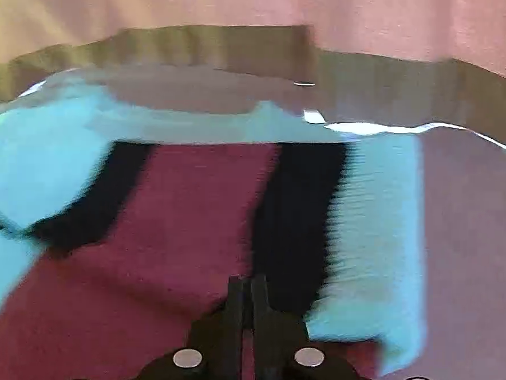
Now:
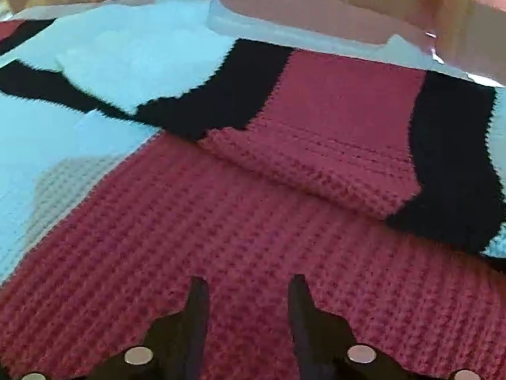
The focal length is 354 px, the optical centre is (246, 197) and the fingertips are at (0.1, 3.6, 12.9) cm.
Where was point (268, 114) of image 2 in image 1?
[132, 221]
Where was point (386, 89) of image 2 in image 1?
[238, 174]
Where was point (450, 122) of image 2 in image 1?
[290, 199]
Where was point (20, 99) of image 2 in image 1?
out of view
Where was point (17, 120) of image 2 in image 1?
out of view
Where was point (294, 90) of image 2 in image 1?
[157, 191]
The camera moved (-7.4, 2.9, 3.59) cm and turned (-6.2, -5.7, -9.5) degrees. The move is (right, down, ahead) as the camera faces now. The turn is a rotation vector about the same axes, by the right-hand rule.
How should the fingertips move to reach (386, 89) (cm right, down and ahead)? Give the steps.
In image 1: (238, 174)
Lens distortion: too large to triangulate
Estimated depth ≈ 22.3 cm
Right of the camera ≈ 9.7 cm
Down from the camera ≈ -7.4 cm
Offset = (right, down, depth) − fingertips = (9.7, -7.4, 22.3) − (0.1, 3.6, 12.9) = (9.6, -11.0, 9.4) cm
If I closed now, would that point be between the fingertips? no
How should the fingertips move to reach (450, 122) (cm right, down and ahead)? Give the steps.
In image 1: (290, 199)
Lens distortion: too large to triangulate
Estimated depth ≈ 20.1 cm
Right of the camera ≈ 13.4 cm
Down from the camera ≈ -4.9 cm
Offset = (right, down, depth) − fingertips = (13.4, -4.9, 20.1) − (0.1, 3.6, 12.9) = (13.3, -8.5, 7.2) cm
If I closed now, would that point be between the fingertips? no
